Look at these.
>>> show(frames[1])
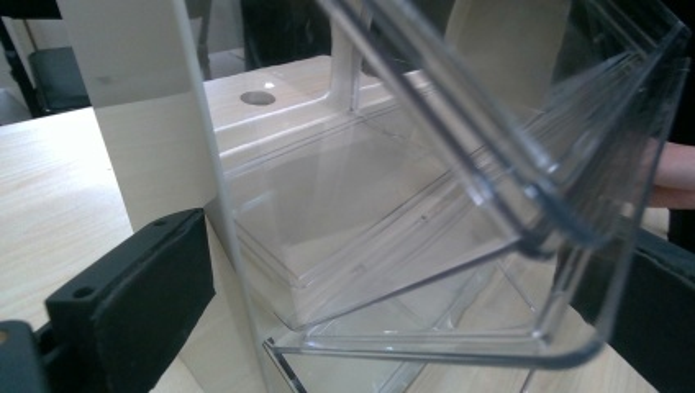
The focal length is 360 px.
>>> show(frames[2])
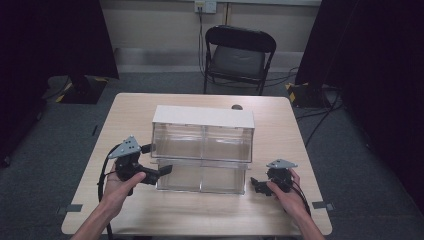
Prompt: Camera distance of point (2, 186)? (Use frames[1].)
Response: 30.7 cm.

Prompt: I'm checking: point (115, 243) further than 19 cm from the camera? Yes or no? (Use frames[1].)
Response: Yes.

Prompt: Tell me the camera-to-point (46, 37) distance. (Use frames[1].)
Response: 117.3 cm.

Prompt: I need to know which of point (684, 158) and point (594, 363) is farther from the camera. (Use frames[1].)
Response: Point (684, 158).

